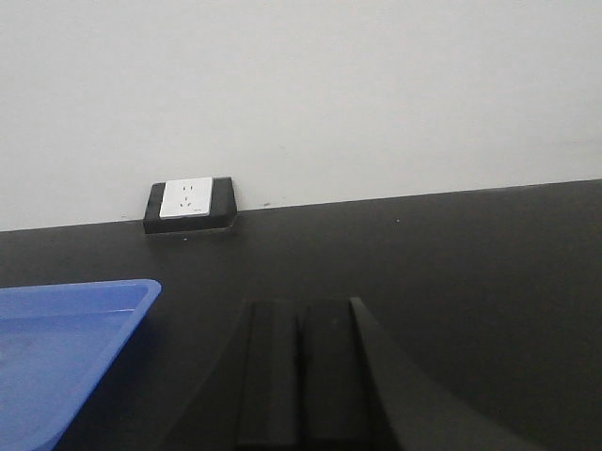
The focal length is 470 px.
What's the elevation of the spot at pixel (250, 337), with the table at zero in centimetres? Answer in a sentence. Its height is 20.1 centimeters.
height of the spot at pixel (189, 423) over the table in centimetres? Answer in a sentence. Its height is 20.2 centimeters.
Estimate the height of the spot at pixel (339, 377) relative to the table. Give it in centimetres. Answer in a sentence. Its height is 19.7 centimeters.
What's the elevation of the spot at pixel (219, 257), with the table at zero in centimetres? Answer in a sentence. It's 0.0 centimeters up.
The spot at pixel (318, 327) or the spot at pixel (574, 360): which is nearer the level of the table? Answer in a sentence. It's the spot at pixel (574, 360).
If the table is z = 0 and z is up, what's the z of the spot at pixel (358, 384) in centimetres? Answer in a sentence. It's 19.6 centimeters up.
